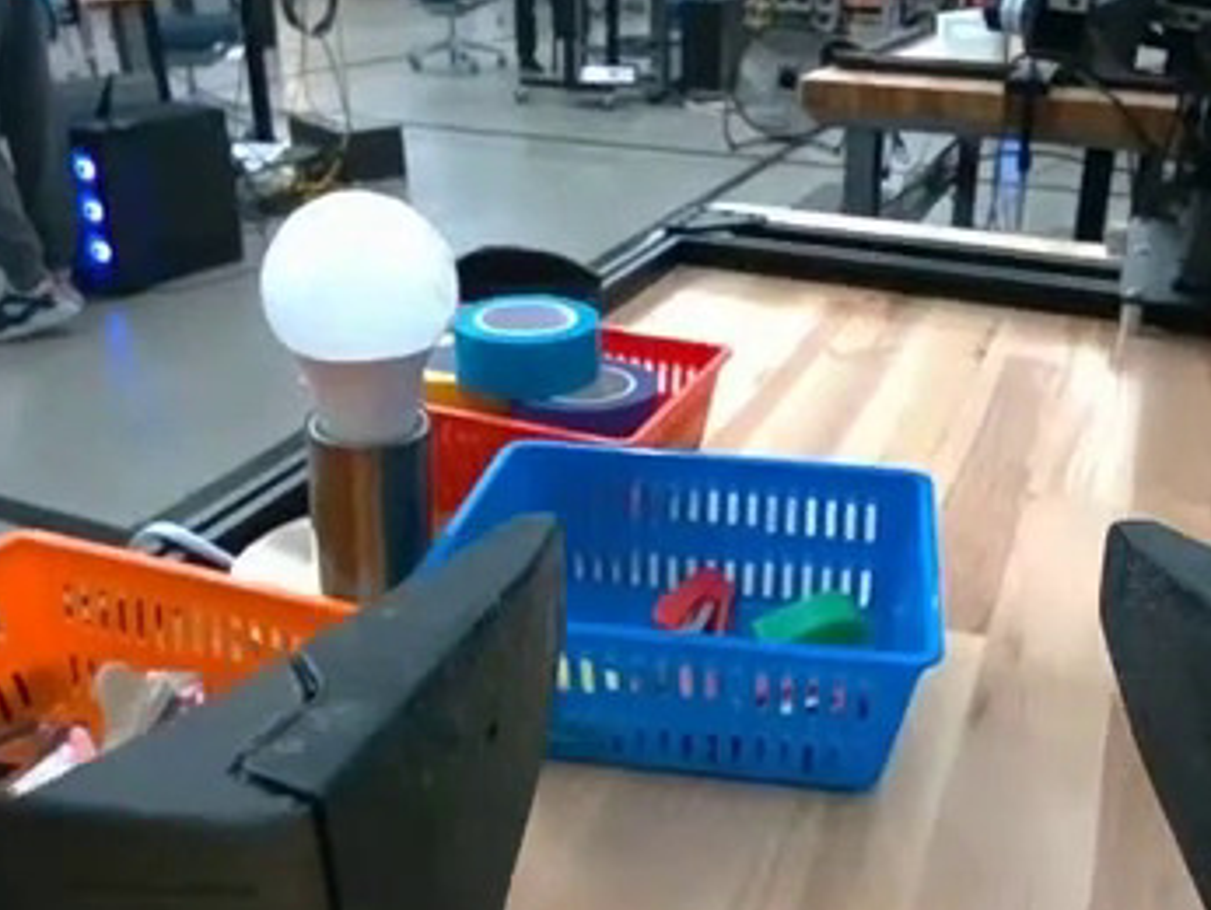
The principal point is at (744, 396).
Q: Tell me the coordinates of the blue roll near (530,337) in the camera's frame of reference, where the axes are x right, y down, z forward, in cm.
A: (-8.6, -2.3, 45.8)
